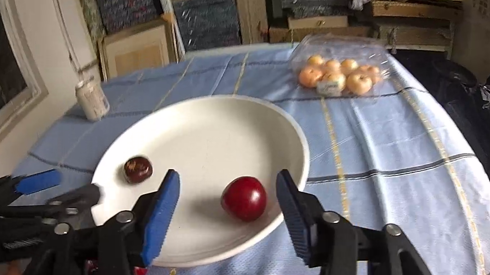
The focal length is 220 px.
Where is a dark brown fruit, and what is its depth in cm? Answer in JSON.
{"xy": [137, 169], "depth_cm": 25.1}
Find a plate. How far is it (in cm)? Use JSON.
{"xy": [215, 131], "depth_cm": 31.9}
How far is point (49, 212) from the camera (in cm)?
9.7
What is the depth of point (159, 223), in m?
0.084
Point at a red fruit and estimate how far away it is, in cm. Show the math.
Position in the image: (244, 198)
Edge pixels: (229, 215), (261, 183)
Size in pixels = √((261 − 229)² + (215 − 183)²) = 45 px
Actual size ≈ 4.0 cm
Depth = focal length × actual size ÷ size in pixels = 220 × 4.0 ÷ 45 = 19.6 cm
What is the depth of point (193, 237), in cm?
18.8
